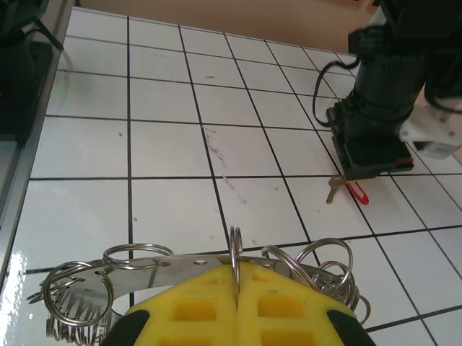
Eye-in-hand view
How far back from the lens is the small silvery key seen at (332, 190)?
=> Close to 394 millimeters.
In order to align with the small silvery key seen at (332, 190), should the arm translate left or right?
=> Pretty sure it's right.
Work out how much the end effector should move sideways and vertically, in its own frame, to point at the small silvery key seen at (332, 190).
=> You'd move 138 millimeters to the right and 122 millimeters down.
